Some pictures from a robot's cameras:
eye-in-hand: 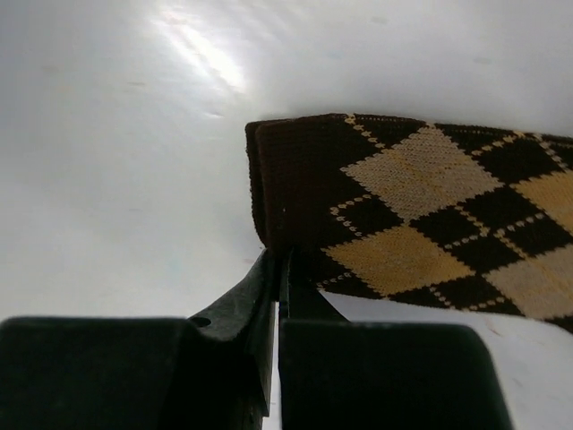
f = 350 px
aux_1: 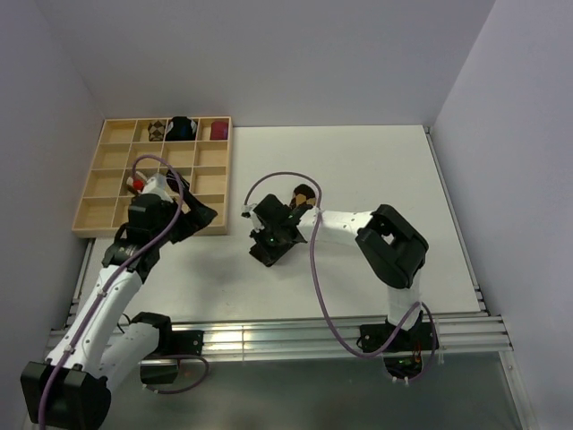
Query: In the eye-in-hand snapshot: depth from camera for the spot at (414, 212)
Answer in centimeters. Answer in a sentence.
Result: I'd estimate 13.1 cm.
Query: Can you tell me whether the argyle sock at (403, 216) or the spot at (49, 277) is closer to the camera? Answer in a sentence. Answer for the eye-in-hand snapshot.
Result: The argyle sock at (403, 216) is nearer the lens.
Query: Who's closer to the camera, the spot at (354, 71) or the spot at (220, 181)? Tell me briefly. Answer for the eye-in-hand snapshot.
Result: the spot at (354, 71)
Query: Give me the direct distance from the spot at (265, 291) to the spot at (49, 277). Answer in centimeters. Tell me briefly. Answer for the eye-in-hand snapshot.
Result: Close to 14.3 cm.
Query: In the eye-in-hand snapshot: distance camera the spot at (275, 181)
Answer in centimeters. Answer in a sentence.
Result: The depth is 13.1 cm.
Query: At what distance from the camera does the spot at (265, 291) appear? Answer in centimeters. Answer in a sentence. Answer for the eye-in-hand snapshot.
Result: Its depth is about 9.8 cm.
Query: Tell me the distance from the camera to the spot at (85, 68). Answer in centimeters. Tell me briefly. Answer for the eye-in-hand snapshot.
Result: About 12.7 cm from the camera.
